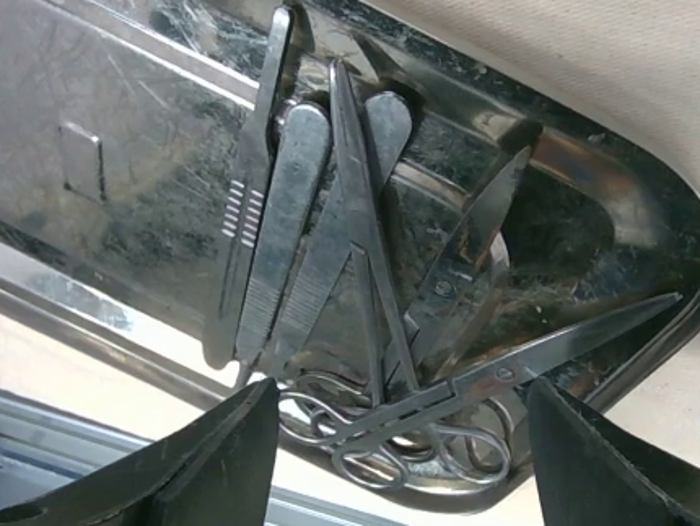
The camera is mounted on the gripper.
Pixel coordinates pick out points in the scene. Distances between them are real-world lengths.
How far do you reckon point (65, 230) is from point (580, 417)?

About 16.8cm.

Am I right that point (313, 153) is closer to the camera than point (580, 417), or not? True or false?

False.

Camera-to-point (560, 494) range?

About 11.0cm.

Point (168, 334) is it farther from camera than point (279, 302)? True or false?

True.

